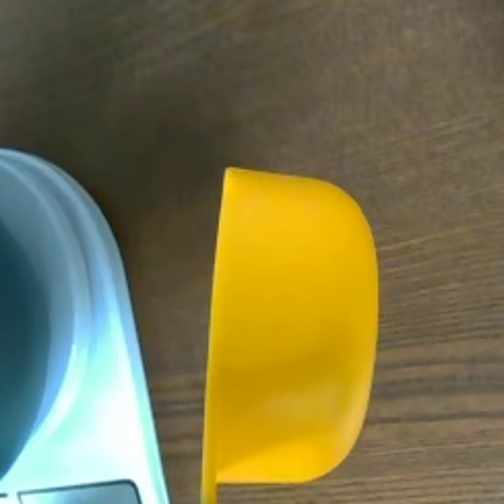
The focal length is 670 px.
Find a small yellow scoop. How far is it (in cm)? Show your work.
Position in the image: (292, 362)
Endpoints: (209, 361), (372, 371)
Apparent size = sqrt((372 - 209)**2 + (371 - 361)**2) = 163 px
Real size ~ 2.8 cm
Depth = focal length * real size / apparent size = 670 * 2.8 / 163 = 11.5 cm
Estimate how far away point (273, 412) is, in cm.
11.1
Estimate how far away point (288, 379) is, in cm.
11.1
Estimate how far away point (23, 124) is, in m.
0.336
